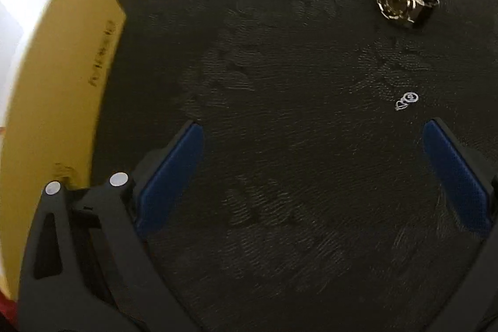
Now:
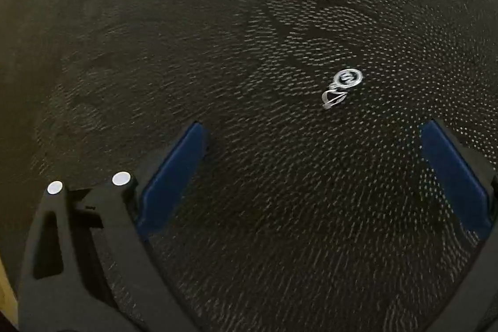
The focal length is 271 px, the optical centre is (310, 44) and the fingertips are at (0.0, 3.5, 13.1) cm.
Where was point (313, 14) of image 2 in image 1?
[399, 56]
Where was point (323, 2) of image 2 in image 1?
[406, 51]
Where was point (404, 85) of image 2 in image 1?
[438, 109]
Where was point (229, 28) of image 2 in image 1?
[350, 52]
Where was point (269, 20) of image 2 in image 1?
[374, 53]
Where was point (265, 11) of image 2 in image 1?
[372, 47]
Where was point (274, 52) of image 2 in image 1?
[373, 72]
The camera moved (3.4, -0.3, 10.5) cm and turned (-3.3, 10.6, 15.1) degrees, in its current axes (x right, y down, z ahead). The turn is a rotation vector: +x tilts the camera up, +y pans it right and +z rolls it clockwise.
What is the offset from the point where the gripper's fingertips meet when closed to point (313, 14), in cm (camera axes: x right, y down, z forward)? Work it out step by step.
Same point in image 1: (399, 56)
Lens distortion: too large to triangulate
Depth ≈ 15.3 cm
Right of the camera = (x - centre x) × depth / focal length = (313 - 310) × 15.3 / 271 = 0.2 cm
Down from the camera = (y - centre y) × depth / focal length = (14 - 44) × 15.3 / 271 = -1.7 cm
Offset = (right, down, depth) - fingertips = (0.2, -1.7, 15.3) - (0.0, 3.5, 13.1) = (0.2, -5.2, 2.2) cm
If I closed now, would that point be between the fingertips? no
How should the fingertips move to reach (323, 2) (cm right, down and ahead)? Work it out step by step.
Same point in image 1: (406, 51)
Lens distortion: too large to triangulate
Depth ≈ 15.8 cm
Right of the camera = (x - centre x) × depth / focal length = (323 - 310) × 15.8 / 271 = 0.8 cm
Down from the camera = (y - centre y) × depth / focal length = (2 - 44) × 15.8 / 271 = -2.4 cm
Offset = (right, down, depth) - fingertips = (0.8, -2.4, 15.8) - (0.0, 3.5, 13.1) = (0.8, -5.9, 2.7) cm
If I closed now, would that point be between the fingertips? no
